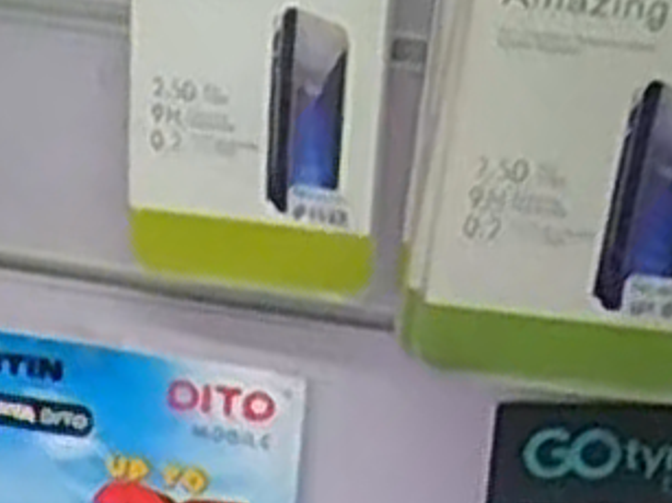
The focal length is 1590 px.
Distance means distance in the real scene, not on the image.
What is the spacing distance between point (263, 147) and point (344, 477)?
0.455 ft

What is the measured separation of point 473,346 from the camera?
508 millimetres

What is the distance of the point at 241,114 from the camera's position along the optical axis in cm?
55.7

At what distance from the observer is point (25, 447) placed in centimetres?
63.4

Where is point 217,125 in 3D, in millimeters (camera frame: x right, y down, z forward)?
(-41, -44, 559)

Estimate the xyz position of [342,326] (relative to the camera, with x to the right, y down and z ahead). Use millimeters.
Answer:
(2, 28, 583)

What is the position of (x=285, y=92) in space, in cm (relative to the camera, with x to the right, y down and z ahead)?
(-1.7, -5.5, 55.2)

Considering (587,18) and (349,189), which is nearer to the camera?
(587,18)

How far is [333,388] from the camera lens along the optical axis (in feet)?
1.97

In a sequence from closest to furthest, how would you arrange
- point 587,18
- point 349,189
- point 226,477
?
1. point 587,18
2. point 349,189
3. point 226,477

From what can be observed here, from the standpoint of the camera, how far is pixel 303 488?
0.62 metres

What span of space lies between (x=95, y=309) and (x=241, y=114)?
0.346 feet

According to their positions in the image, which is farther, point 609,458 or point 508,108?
point 609,458

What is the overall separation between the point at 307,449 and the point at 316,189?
110mm

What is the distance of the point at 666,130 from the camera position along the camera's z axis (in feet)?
1.59

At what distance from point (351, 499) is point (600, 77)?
0.21 meters

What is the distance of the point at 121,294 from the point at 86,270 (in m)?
0.02

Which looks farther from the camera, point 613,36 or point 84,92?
point 84,92

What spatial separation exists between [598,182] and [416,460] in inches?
6.20

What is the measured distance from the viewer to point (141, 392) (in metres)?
0.62

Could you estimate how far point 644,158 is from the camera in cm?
48.9

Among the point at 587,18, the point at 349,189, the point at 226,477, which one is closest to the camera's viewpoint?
the point at 587,18

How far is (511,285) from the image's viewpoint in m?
0.50
